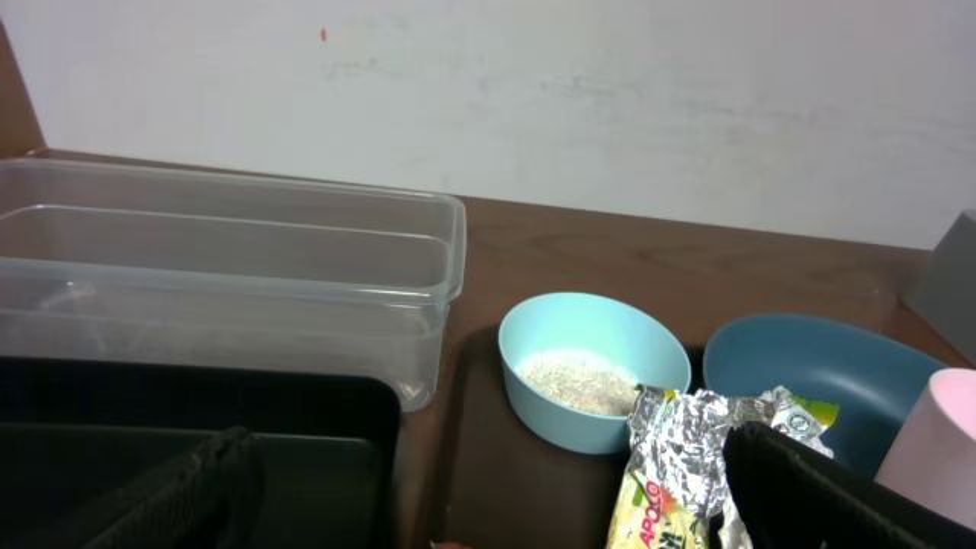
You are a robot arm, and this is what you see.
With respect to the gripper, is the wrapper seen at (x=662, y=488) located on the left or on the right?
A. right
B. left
A
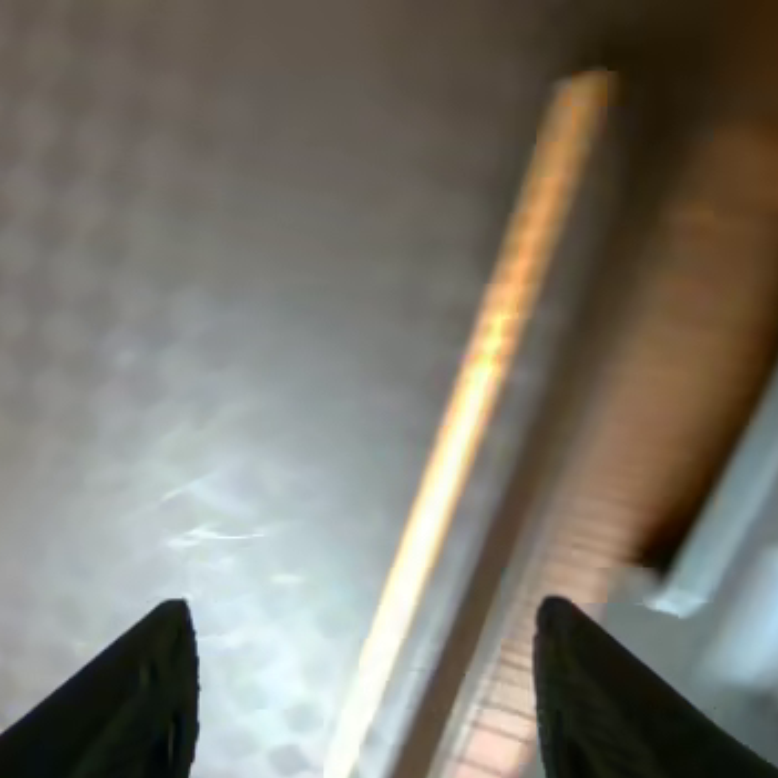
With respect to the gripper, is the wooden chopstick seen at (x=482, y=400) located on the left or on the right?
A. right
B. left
A
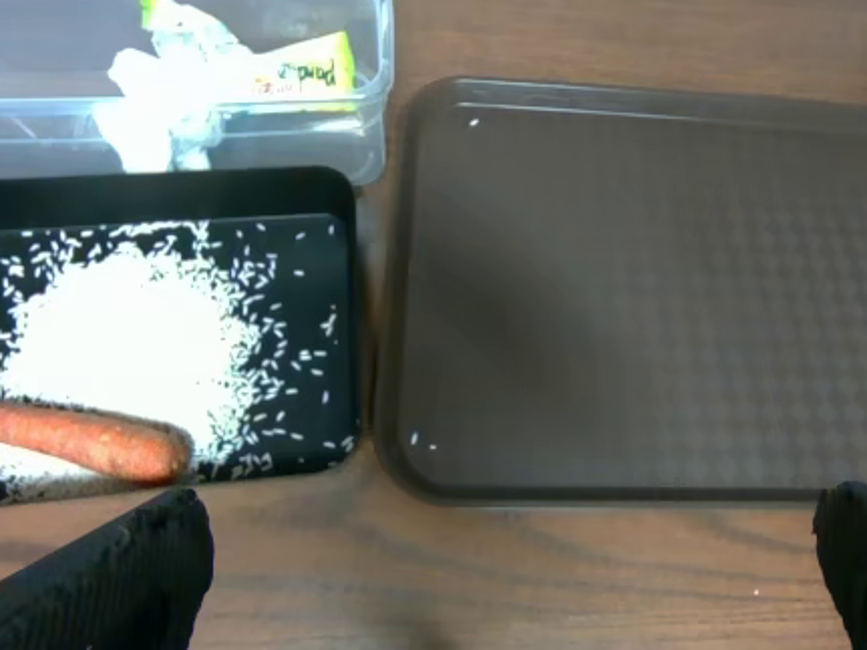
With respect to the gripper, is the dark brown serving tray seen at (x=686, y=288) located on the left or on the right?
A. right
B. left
A
